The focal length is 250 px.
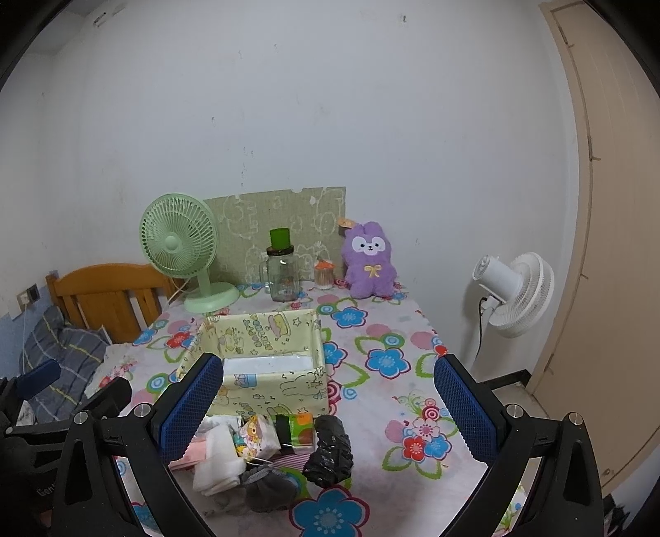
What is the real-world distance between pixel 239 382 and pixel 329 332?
0.890 feet

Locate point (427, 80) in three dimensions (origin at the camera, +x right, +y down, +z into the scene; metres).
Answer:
(0.306, -0.620, 0.552)

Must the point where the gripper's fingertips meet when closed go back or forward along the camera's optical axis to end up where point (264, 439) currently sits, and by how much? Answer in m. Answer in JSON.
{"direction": "forward", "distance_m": 0.099}

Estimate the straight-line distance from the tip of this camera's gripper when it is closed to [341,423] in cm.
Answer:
22.7

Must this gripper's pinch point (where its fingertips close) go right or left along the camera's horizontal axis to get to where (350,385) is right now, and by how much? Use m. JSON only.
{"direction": "right", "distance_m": 0.035}

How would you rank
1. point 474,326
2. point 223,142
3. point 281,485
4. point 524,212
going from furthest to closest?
point 474,326, point 524,212, point 223,142, point 281,485

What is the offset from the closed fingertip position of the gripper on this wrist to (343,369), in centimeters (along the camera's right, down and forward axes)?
(2.5, 11.0, 28.7)

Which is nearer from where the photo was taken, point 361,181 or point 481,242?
point 361,181

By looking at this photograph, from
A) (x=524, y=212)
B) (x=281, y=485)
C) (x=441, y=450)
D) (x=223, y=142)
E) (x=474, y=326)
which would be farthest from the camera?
(x=474, y=326)

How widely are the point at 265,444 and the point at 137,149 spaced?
914mm

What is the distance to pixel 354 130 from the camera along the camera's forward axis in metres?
0.625

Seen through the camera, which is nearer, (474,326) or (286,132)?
(286,132)

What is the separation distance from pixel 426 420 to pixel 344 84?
2.655 feet

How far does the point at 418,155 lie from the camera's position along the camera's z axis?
0.656 m

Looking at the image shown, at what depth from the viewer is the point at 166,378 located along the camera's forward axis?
38.2cm

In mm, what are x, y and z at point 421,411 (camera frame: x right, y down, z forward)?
(135, 185, 314)

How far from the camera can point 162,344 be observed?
1.576 ft

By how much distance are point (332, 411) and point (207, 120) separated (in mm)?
802

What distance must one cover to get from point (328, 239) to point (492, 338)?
844 millimetres

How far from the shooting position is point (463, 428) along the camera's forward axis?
0.243ft

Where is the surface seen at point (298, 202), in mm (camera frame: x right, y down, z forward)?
(-85, -232, 703)

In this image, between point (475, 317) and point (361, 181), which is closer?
point (361, 181)

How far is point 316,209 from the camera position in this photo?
0.714 m

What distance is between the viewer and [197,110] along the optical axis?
0.564 meters

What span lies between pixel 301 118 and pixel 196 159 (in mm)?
334

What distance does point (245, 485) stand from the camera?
7.75 inches

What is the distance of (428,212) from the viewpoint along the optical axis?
724mm
